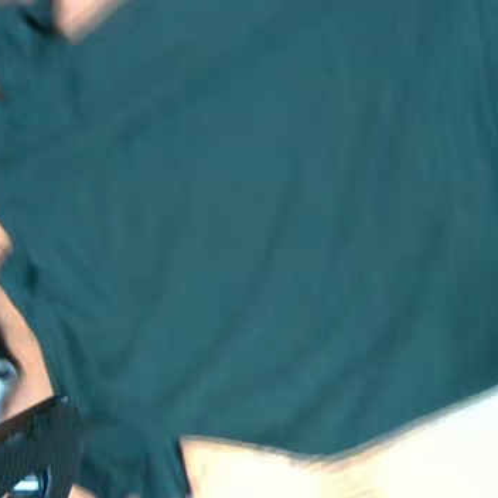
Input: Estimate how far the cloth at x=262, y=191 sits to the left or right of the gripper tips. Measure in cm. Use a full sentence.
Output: The arm's lateral step to align the jaws with the cloth at x=262, y=191 is 2.8 centimetres left.
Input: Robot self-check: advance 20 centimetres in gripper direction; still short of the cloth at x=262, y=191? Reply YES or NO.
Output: YES
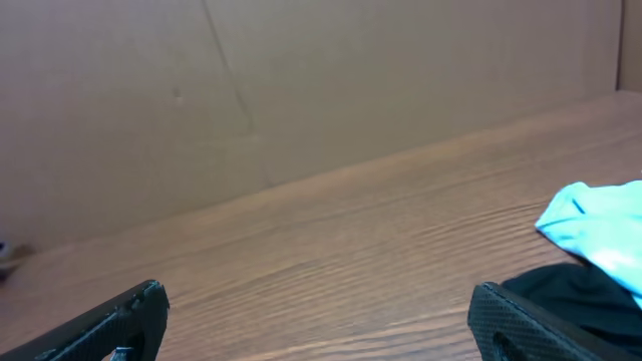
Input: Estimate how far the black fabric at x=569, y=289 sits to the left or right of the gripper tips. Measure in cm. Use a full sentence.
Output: The arm's lateral step to align the jaws with the black fabric at x=569, y=289 is 20.2 centimetres right.
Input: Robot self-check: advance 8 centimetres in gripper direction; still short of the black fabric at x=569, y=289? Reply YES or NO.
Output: YES
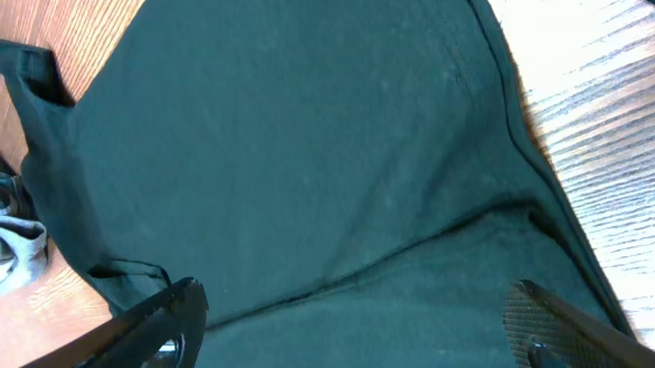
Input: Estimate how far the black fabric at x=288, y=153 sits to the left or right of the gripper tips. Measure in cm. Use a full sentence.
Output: The arm's lateral step to align the jaws with the black fabric at x=288, y=153 is 4.5 centimetres left.
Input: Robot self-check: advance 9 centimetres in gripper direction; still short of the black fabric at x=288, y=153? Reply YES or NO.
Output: YES
